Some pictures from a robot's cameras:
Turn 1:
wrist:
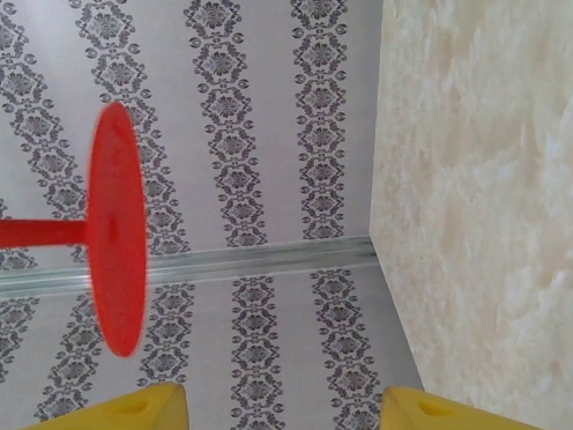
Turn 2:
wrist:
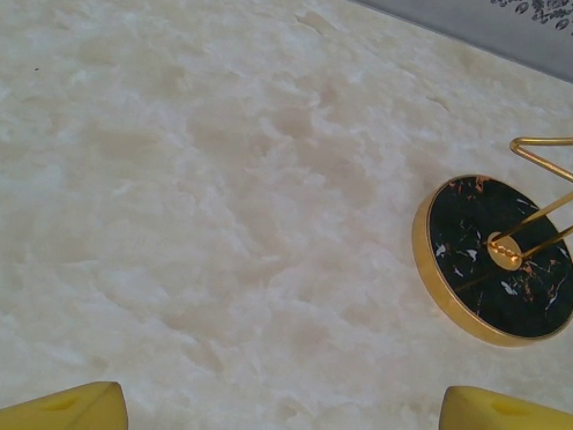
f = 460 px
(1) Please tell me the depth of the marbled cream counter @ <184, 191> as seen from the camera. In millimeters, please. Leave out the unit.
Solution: 342
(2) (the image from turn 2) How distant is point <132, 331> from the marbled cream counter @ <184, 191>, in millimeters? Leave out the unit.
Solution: 111
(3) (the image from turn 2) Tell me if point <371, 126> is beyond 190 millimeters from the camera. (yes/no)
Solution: Yes
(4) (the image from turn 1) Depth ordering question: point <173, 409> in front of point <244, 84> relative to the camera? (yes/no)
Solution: Yes
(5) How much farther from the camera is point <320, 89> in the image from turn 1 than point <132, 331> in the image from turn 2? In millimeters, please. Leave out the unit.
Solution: 358
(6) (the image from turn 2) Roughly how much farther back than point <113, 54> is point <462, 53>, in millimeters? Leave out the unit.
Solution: 164
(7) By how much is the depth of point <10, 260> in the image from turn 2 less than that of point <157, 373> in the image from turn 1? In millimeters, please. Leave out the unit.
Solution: 360
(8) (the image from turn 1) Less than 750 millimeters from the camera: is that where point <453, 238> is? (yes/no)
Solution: Yes
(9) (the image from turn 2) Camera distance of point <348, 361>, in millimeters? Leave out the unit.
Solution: 317
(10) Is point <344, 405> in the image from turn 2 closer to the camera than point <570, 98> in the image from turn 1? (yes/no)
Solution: No
